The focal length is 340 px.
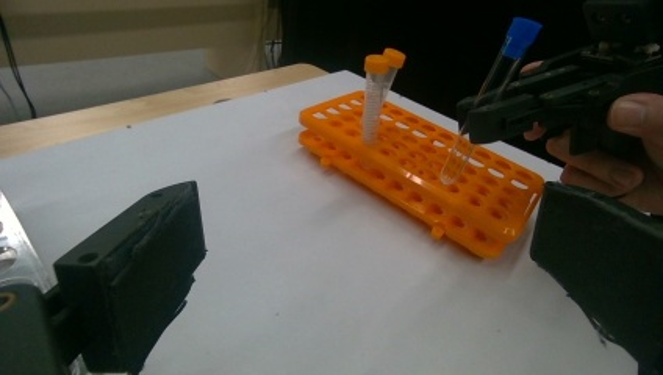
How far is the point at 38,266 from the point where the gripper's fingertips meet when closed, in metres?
0.154

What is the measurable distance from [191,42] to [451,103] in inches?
47.94

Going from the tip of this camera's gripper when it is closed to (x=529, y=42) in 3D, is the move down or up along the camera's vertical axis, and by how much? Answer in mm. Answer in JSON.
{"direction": "up", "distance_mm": 87}

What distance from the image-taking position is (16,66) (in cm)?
117.9

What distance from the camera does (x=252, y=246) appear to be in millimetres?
277

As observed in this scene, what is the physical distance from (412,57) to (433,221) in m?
1.024

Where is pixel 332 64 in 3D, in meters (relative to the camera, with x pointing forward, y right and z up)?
(1.490, 0.004, 0.539)

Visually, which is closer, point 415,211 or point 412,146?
point 415,211

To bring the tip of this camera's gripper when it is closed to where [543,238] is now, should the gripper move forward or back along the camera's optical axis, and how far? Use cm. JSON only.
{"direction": "back", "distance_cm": 2.2}

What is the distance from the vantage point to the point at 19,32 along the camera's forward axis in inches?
44.80

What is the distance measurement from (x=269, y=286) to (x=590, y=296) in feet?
0.683

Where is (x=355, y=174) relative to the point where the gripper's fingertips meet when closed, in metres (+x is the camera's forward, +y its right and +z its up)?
(0.237, 0.015, 0.016)

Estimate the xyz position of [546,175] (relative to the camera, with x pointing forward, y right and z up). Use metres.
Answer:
(0.434, 0.277, 0.015)

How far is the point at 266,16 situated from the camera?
1.722 meters

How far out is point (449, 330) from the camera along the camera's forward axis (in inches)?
9.70

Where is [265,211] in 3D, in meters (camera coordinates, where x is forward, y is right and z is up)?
(0.311, -0.061, -0.022)

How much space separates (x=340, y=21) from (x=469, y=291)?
4.384 feet

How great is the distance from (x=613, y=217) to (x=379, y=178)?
0.277 metres

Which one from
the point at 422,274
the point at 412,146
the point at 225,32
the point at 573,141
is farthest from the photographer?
the point at 225,32

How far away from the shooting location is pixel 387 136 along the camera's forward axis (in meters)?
0.360

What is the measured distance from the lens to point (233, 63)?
6.511 feet

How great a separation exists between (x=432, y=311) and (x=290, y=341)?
0.361 ft

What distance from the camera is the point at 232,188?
1.078 ft

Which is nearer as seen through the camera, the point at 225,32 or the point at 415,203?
the point at 415,203

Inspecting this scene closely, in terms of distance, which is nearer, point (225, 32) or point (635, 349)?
point (635, 349)

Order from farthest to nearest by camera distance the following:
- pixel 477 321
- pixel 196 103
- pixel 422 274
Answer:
1. pixel 196 103
2. pixel 422 274
3. pixel 477 321

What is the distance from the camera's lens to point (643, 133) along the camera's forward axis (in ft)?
0.639
